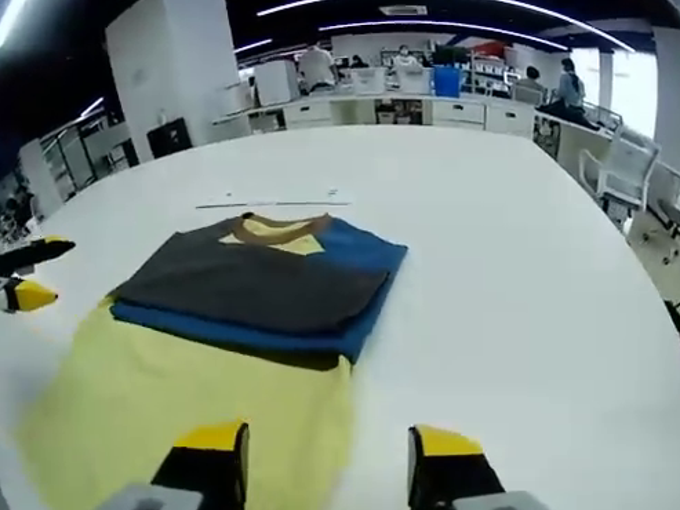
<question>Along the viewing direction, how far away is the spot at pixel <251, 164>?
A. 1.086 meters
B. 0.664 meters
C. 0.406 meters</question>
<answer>B</answer>
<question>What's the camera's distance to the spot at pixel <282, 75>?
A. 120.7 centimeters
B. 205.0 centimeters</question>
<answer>B</answer>
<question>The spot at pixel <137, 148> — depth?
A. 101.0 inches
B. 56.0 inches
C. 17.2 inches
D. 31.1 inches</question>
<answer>A</answer>
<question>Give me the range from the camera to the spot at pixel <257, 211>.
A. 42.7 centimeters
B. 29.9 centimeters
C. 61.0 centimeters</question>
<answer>A</answer>
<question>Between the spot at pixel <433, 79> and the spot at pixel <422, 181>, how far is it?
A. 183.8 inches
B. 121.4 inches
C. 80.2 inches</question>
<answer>C</answer>
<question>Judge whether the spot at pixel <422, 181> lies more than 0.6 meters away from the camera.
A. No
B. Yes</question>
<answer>A</answer>
